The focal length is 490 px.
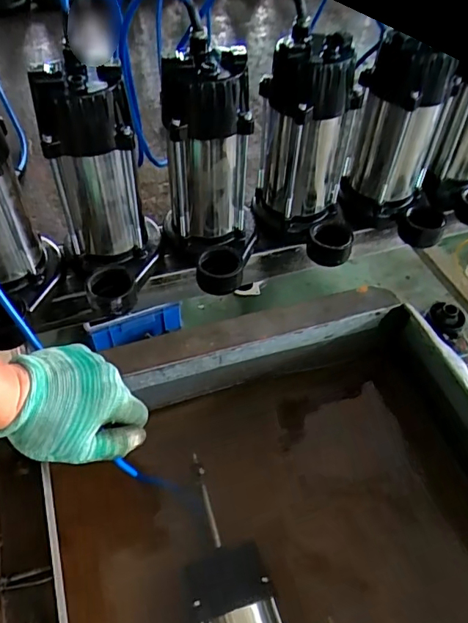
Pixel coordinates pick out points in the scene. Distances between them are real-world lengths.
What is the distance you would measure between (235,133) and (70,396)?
31.3 cm

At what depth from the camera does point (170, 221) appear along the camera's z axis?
0.66m

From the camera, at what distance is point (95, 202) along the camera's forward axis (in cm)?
55.8

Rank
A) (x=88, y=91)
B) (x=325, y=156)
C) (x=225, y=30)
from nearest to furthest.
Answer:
(x=88, y=91) < (x=325, y=156) < (x=225, y=30)

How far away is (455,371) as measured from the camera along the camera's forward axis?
0.56 metres

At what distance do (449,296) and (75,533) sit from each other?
1559 millimetres

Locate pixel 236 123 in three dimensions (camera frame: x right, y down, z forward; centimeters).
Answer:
(0.3, -19.8, 52.0)

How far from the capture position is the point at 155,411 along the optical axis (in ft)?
1.98

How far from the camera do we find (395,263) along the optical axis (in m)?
1.86

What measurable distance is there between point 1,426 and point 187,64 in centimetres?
38.2

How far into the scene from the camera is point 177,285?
64.5 centimetres

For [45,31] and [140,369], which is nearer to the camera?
[140,369]

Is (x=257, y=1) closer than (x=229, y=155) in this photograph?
No

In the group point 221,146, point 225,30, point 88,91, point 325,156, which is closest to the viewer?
point 88,91

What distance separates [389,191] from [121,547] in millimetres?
570

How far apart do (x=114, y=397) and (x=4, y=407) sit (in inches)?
3.45

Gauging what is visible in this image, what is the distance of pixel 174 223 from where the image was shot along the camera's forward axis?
63.8cm

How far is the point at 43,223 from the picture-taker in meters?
0.70

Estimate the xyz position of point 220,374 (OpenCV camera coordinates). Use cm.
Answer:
(-1.6, 7.6, 59.5)

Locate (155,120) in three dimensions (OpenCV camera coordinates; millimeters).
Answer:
(-147, -355, 917)

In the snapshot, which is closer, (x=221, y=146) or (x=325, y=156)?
(x=221, y=146)

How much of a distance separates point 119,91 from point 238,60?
12.2cm

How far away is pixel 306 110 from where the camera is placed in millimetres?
533
